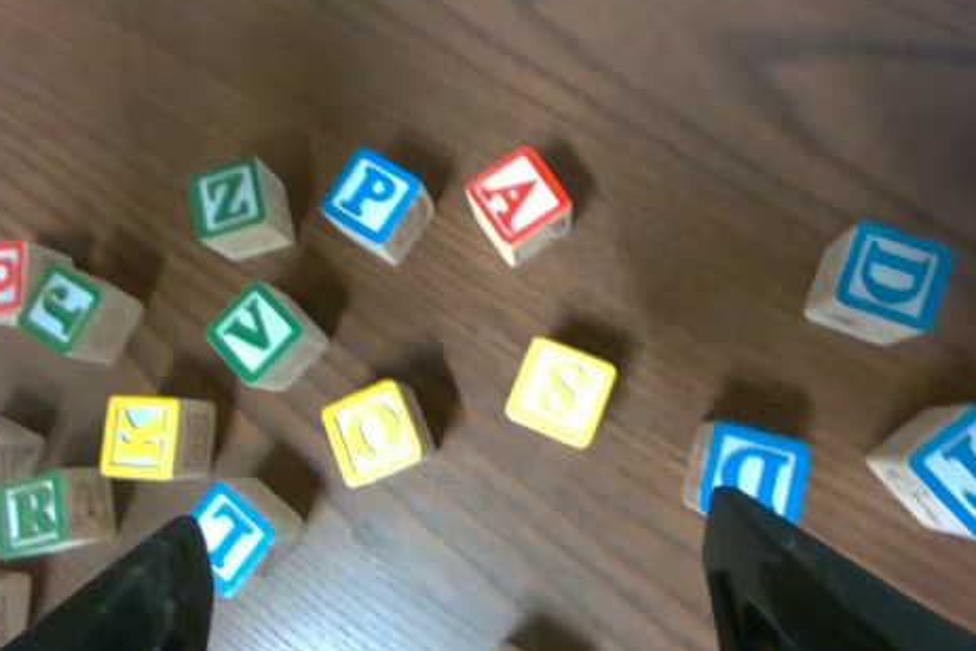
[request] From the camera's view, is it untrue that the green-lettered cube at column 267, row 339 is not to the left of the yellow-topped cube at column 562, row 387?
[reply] Yes.
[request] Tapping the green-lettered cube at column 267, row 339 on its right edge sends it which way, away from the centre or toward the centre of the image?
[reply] Away from the centre.
